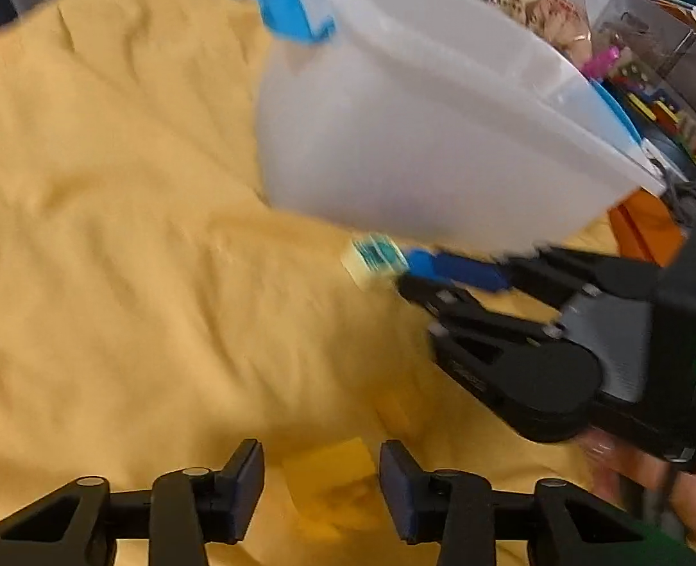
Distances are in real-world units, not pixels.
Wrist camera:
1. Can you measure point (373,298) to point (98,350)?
5.7 in.
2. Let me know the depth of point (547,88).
15.2 in.
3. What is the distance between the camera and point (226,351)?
7.7 in.
